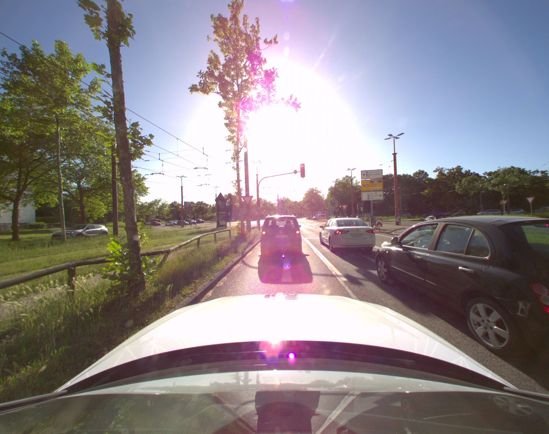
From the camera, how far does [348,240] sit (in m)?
8.13

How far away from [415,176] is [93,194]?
8078 cm

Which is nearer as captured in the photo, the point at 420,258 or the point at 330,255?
the point at 420,258

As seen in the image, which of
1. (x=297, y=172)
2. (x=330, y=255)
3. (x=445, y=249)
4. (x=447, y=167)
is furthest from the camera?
(x=447, y=167)

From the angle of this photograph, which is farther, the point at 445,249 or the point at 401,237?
the point at 401,237

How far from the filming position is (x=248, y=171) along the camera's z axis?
48.4ft

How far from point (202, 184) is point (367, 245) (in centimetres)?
1910

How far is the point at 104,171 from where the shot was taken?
995 inches

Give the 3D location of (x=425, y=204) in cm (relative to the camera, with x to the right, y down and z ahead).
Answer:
(4455, -333, 6202)

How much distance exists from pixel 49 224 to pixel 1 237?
1794 cm

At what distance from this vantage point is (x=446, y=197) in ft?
190

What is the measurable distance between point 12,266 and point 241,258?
7137mm

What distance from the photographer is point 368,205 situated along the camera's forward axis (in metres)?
67.8

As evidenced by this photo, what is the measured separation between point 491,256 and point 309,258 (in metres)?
5.46

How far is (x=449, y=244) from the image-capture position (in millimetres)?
3234

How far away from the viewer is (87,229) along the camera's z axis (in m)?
18.2

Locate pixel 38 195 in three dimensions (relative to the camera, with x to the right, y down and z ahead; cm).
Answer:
(-3293, -272, 2818)

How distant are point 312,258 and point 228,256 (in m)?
3.03

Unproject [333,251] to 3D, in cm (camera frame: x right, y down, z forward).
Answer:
(238, 151, 888)

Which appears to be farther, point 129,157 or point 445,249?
point 129,157

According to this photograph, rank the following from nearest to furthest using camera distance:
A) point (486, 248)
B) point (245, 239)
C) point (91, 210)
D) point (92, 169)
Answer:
point (486, 248), point (245, 239), point (92, 169), point (91, 210)

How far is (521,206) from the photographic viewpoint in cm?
5119

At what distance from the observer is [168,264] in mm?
5306
